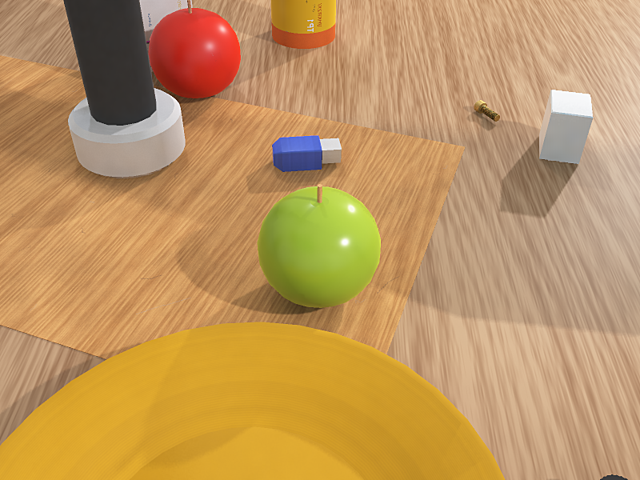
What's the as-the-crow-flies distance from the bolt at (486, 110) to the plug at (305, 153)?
163 mm
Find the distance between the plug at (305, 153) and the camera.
467 mm
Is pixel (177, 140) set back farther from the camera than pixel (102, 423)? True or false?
True
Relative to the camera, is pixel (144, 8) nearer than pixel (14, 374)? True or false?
False
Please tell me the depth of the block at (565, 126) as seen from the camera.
471 mm
